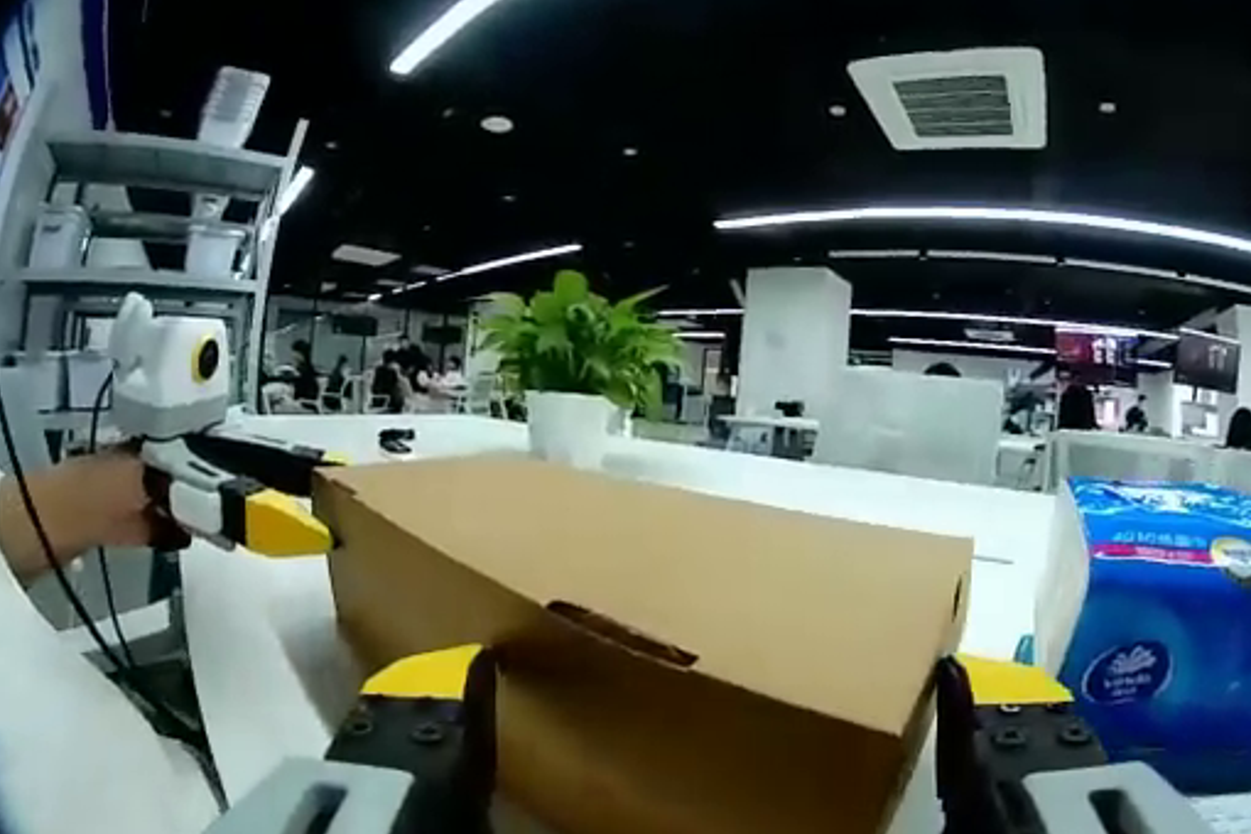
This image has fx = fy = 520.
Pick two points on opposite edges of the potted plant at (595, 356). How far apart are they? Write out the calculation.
Real size ≈ 28.1 cm
Endpoints: (518, 392), (663, 326)
Apparent size = sqrt((663 - 518)^2 + (392 - 326)^2) = 159 px
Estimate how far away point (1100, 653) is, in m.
0.085
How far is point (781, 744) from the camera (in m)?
0.078
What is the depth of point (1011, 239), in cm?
393.1
